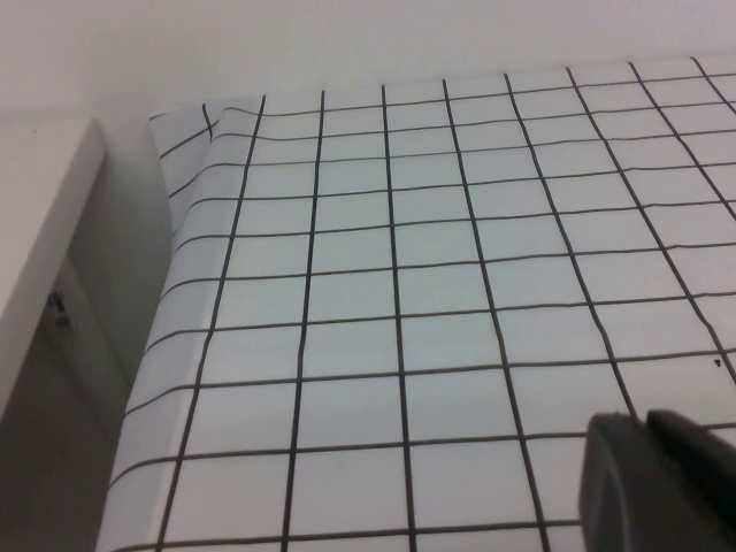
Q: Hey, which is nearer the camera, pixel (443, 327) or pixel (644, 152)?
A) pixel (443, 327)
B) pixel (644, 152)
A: A)
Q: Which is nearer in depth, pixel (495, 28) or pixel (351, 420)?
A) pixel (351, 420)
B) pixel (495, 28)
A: A)
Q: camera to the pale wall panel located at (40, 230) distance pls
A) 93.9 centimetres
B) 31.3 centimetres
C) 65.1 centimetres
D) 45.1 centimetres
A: D)
